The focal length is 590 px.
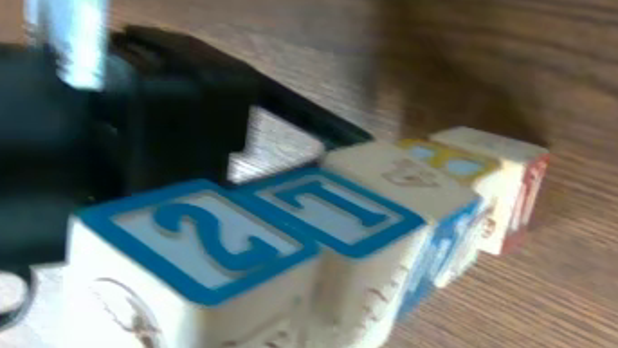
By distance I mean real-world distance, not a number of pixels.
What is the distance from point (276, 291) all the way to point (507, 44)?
0.14 metres

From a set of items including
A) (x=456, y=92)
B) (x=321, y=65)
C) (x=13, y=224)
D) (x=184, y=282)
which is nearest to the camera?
(x=184, y=282)

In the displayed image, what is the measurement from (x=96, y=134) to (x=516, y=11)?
0.439 feet

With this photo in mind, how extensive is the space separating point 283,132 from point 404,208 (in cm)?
10.9

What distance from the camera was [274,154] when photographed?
0.755ft

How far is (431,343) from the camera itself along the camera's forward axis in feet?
0.74

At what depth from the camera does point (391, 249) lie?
109mm

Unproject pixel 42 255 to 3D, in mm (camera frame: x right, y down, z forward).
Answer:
(-64, 20, 138)

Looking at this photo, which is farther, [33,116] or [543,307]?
[543,307]

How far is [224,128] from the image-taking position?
133 mm

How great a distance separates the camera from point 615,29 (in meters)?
0.18

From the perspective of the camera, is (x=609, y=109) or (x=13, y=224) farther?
(x=609, y=109)

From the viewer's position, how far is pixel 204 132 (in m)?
0.13

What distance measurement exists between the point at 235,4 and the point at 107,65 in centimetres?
13.3

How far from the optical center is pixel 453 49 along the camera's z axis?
20.4 cm

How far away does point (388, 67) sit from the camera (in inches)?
8.61

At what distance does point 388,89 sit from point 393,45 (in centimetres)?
1.5

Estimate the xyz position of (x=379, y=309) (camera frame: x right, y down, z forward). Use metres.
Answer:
(0.014, 0.027, 0.117)

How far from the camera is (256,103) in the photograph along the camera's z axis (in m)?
0.14

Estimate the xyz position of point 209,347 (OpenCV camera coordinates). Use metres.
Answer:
(-0.014, 0.024, 0.080)

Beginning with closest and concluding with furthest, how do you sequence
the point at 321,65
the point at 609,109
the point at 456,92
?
the point at 609,109 → the point at 456,92 → the point at 321,65

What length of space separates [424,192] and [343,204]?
0.03 m

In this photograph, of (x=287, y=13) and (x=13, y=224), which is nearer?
(x=13, y=224)
